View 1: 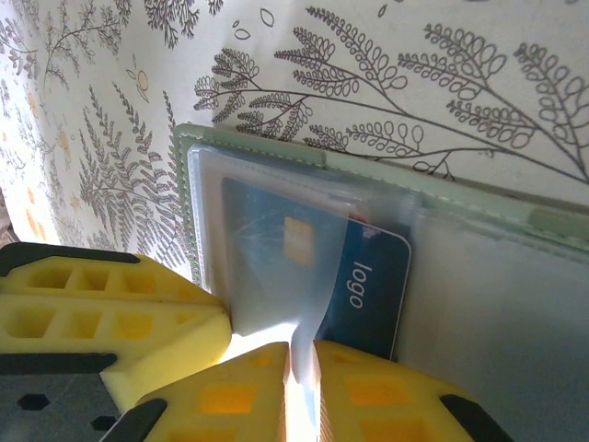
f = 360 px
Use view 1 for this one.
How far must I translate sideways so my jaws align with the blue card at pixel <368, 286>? 14 millimeters to the right
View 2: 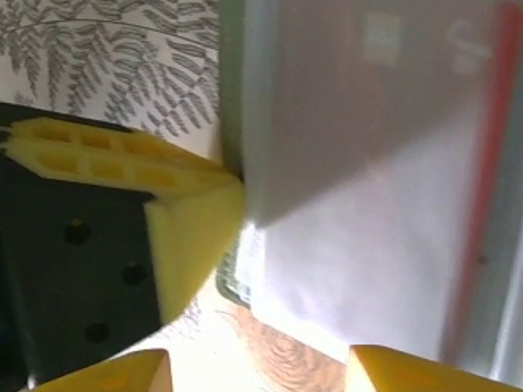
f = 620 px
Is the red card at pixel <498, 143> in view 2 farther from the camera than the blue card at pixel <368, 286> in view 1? Yep
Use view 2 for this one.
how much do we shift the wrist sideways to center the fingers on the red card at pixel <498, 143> 47 millimeters to the right
